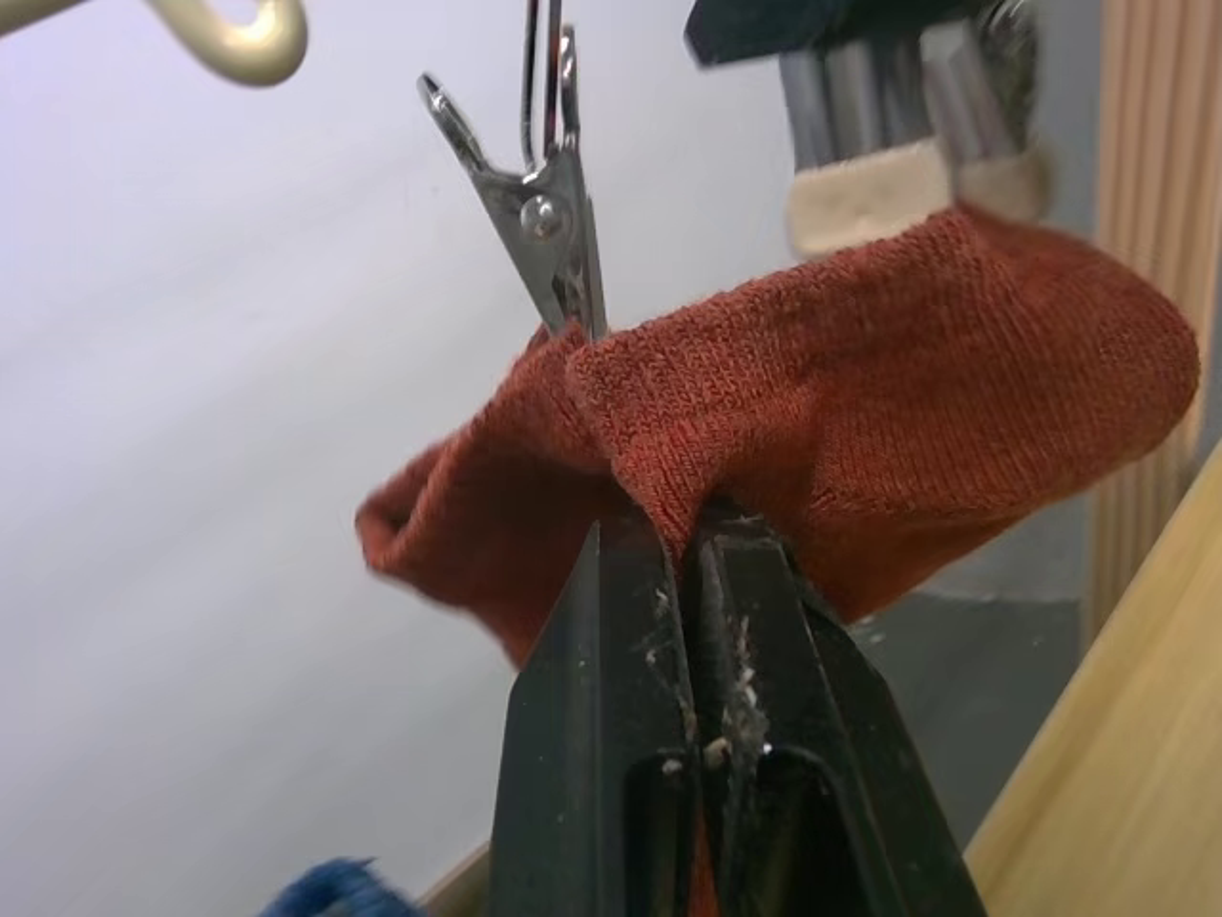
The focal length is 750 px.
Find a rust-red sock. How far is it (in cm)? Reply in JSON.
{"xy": [898, 409], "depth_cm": 9.3}
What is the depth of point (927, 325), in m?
0.088
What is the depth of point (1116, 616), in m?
0.286
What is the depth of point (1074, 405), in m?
0.089
